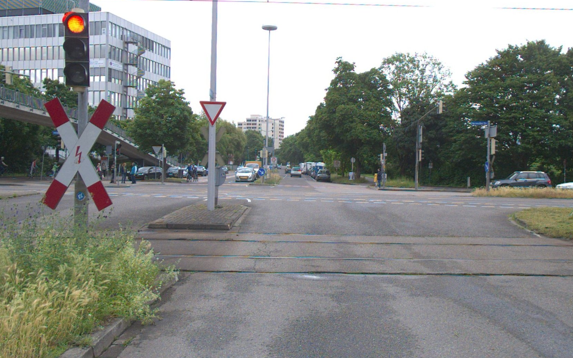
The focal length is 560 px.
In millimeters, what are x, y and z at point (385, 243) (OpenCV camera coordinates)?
(2095, 1284, 11726)

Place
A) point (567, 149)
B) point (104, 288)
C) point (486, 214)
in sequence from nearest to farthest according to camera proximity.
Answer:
point (104, 288) → point (486, 214) → point (567, 149)

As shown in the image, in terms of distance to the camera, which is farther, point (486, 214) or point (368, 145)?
point (368, 145)

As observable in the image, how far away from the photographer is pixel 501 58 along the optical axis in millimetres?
56625

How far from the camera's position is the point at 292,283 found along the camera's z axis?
7.42m

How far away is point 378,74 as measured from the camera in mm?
66602

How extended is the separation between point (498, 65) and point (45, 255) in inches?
2178

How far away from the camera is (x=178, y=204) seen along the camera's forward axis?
20.0 meters

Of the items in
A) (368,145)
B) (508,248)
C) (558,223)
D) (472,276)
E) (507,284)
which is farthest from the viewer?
(368,145)

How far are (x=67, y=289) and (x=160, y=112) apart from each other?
46692 millimetres

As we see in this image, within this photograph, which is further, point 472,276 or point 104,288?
point 472,276

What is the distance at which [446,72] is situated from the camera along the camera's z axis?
67.7m

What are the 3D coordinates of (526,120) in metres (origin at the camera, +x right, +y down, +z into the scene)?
(22.20, -5.12, 51.30)

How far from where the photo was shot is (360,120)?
212 feet

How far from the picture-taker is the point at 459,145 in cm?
5596

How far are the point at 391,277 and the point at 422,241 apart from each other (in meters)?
4.60

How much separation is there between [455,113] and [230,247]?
5050 centimetres

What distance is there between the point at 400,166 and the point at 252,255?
6217 cm

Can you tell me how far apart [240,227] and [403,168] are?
2291 inches

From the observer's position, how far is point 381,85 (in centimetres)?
6631

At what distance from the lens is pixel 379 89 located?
219ft

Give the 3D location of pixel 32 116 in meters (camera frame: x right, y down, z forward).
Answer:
(-20.88, -4.91, 45.60)

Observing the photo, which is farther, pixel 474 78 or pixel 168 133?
pixel 474 78
